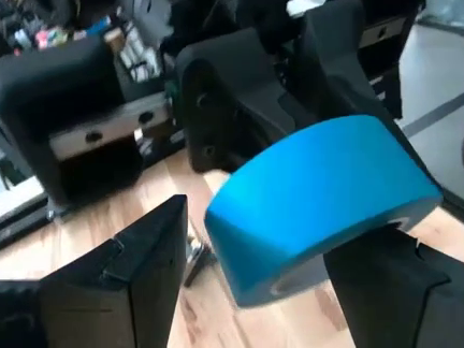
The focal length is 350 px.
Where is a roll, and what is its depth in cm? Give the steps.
Position in the image: (335, 183)
Endpoints: (275, 143), (337, 245)
Size in pixels = sqrt((337 - 275)^2 + (245 - 143)^2) = 119 px
Actual size: about 2.8 cm
Distance = focal length * actual size / size in pixels = 350 * 2.8 / 119 = 8.2 cm
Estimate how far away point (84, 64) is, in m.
0.121
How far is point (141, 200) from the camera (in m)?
0.539
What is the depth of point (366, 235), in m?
0.079
